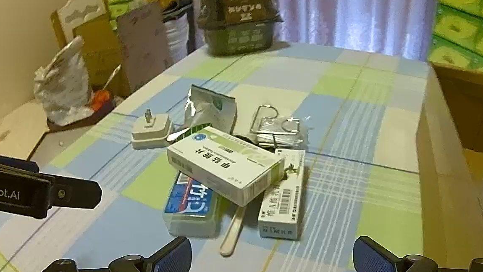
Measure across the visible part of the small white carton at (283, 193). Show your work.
Physical size: about 4.0 cm
Edge pixels: (265, 192), (303, 195)
Apparent size = sqrt((303 - 265)^2 + (195 - 192)^2) = 38 px
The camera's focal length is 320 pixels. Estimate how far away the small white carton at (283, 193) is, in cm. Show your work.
Distance from the camera = focal length * physical size / apparent size = 320 * 4.0 / 38 = 33.7 cm
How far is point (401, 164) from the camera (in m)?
0.407
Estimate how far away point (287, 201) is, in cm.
32.9
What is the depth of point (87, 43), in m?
1.112
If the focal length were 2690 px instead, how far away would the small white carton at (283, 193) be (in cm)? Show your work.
Distance from the camera = focal length * physical size / apparent size = 2690 * 4.0 / 38 = 283.2 cm
